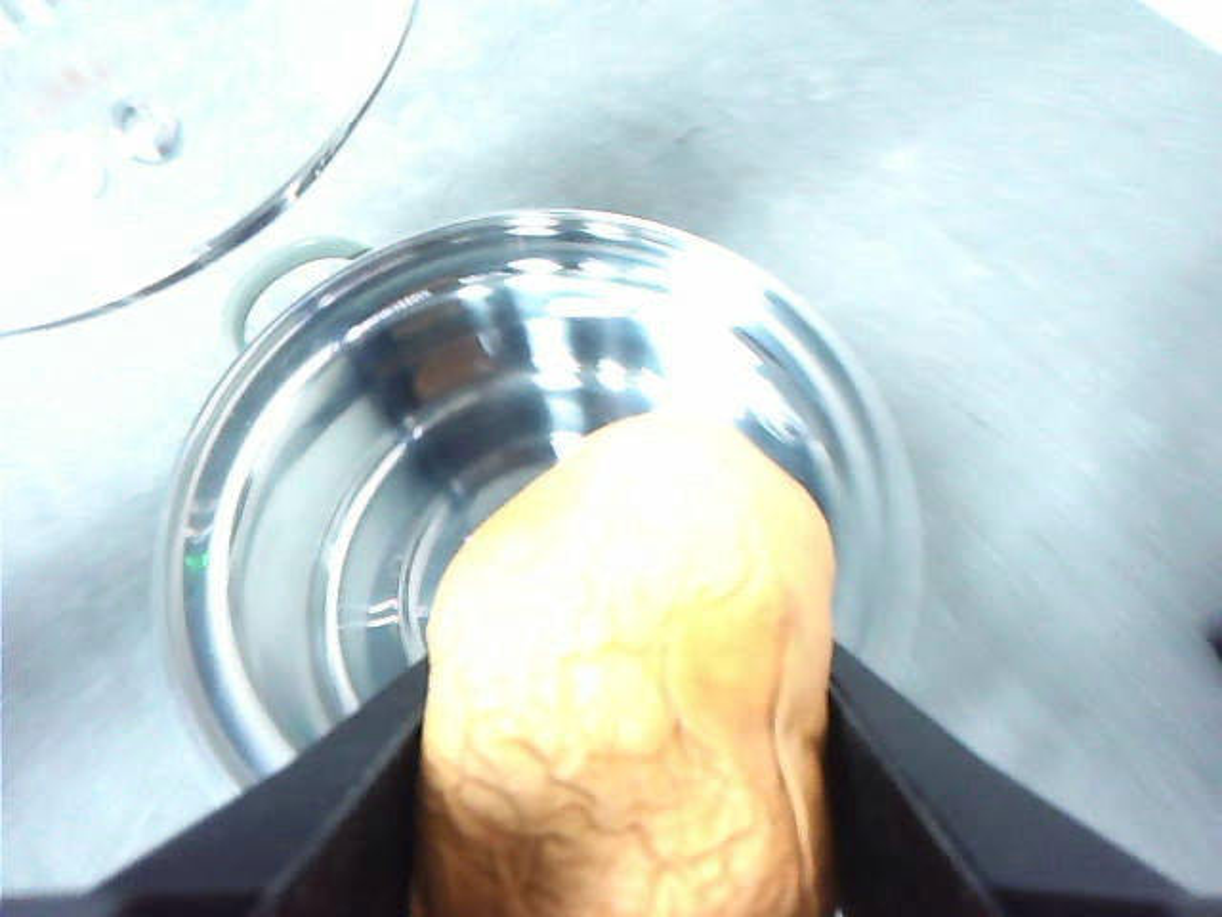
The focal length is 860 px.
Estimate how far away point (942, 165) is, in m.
0.504
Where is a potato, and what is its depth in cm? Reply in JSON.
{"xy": [631, 669], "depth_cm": 8.5}
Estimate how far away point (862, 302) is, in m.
0.471
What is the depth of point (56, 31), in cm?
57.8
